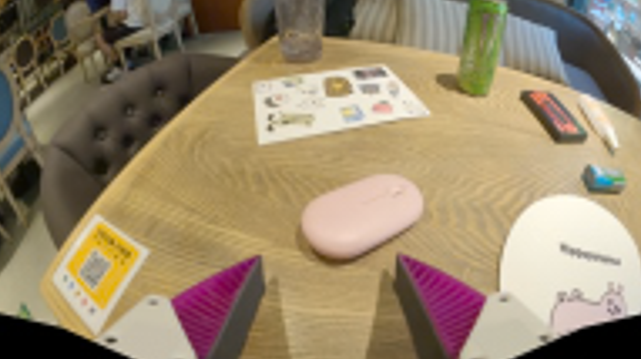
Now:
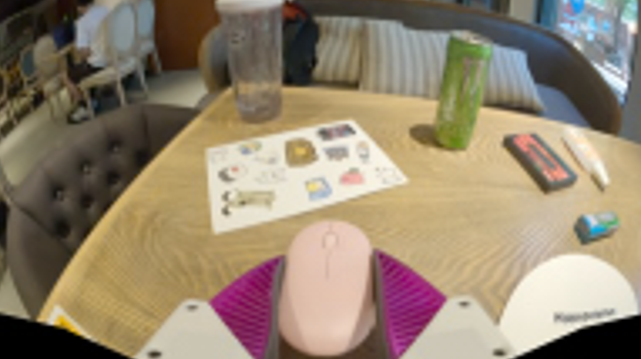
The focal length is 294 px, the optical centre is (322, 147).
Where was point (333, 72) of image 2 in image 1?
[370, 32]
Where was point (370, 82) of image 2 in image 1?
[405, 41]
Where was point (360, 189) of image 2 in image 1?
[389, 116]
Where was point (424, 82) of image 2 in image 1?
[456, 44]
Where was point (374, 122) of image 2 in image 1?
[404, 68]
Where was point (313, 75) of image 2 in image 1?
[351, 34]
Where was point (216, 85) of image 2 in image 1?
[256, 41]
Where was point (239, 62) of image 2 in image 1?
[286, 9]
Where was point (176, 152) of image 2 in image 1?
[224, 86]
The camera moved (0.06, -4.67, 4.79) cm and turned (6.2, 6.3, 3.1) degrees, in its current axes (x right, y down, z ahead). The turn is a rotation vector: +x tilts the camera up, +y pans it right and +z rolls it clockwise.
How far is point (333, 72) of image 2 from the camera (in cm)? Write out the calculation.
Match in image 1: (370, 32)
Lens distortion: too large to triangulate
Estimated depth ~ 116.4 cm
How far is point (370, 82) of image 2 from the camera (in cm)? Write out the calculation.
Match in image 1: (405, 41)
Lens distortion: too large to triangulate
Estimated depth ~ 106.2 cm
